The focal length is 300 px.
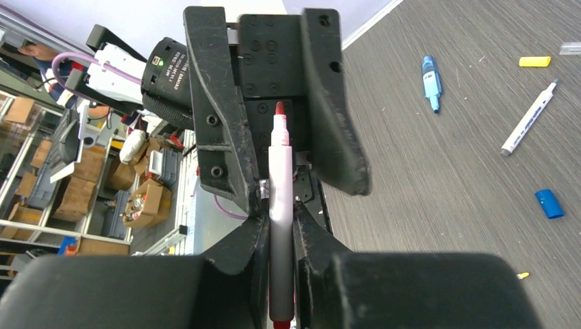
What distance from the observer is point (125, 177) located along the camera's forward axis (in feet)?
12.781

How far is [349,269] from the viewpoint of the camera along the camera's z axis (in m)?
0.034

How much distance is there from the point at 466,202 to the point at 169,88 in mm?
391

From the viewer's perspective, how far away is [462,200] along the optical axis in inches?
15.91

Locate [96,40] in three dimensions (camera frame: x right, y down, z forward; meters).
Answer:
(-0.245, -0.163, 0.376)

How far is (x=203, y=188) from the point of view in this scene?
17.2 cm

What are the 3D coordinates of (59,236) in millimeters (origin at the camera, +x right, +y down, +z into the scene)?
(-2520, 760, 3242)

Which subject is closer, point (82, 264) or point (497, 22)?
point (82, 264)

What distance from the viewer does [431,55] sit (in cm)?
51.6

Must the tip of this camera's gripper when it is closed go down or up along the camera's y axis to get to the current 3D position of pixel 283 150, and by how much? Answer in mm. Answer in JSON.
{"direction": "up", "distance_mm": 25}

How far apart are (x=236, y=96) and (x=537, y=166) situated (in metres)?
0.395

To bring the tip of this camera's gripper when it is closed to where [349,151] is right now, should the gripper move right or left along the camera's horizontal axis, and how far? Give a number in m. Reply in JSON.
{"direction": "right", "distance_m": 0.031}

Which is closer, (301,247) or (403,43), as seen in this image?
(301,247)

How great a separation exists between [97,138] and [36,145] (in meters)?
3.436

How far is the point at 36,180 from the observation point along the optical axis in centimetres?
309.4

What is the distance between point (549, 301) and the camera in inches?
12.27

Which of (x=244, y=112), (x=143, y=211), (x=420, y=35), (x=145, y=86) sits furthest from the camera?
(x=143, y=211)

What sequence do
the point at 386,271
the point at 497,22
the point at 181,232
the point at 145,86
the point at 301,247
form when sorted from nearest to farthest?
the point at 386,271 < the point at 301,247 < the point at 145,86 < the point at 497,22 < the point at 181,232

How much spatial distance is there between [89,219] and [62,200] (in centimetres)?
35.3

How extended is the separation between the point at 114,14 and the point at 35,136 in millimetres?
3732

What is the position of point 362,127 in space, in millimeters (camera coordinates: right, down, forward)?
(147, -78, 573)

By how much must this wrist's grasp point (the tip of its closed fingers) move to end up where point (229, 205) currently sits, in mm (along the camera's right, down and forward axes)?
(-154, 83, 655)

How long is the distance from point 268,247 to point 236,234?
0.019m

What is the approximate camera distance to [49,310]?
30 millimetres

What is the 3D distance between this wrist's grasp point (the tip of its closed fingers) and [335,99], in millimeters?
60

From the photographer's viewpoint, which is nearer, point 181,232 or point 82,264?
point 82,264

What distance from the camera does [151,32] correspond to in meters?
0.687
